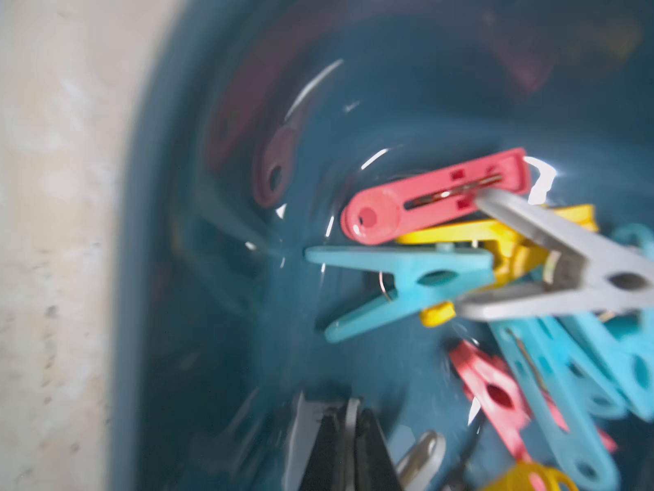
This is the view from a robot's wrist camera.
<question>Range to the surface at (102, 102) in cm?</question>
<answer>9.9 centimeters</answer>
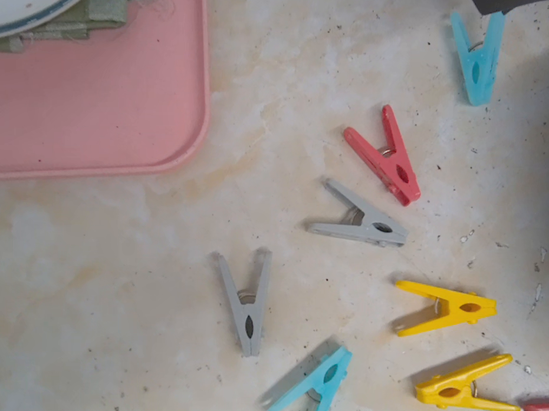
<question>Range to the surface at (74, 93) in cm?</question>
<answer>25.2 centimeters</answer>
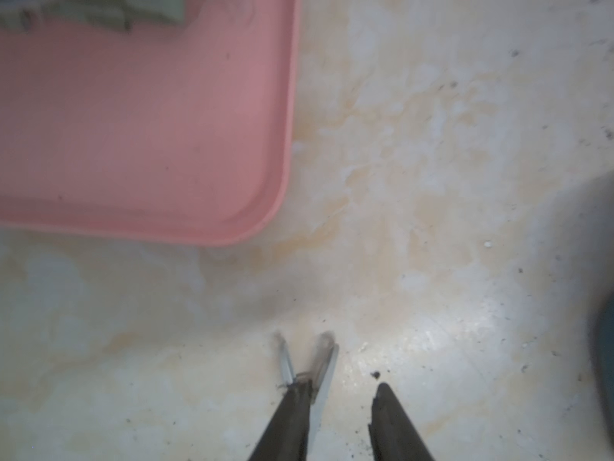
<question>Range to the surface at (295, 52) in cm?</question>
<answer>12.0 centimeters</answer>
